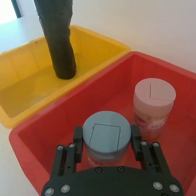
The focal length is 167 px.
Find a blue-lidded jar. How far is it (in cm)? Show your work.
Position in the image: (106, 136)
Edge pixels: (106, 110), (106, 160)
Apparent size = 160 - 110 = 50 px
Physical size ≈ 4.8 cm
Depth = focal length × physical size / apparent size = 167 × 4.8 / 50 = 16.0 cm
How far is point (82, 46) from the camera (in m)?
0.391
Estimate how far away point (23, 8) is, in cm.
69.3
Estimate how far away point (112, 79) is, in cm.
27.9
